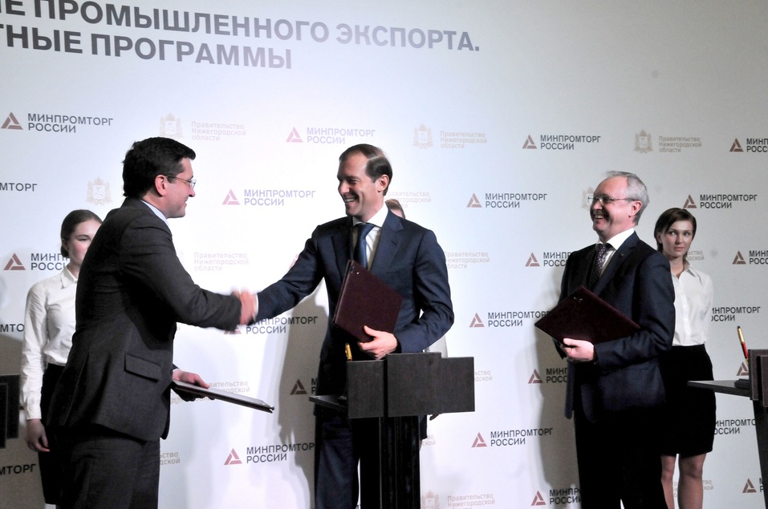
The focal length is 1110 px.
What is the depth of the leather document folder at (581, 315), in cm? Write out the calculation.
Edge pixels: (535, 323), (638, 328)
True size ≈ 37.8 cm
Size in the image = sqrt((638 - 535)^2 + (328 - 323)^2) = 103 px
Distance from the camera = focal length * true size / size in the image = 1110 * 37.8 / 103 = 407.4 cm
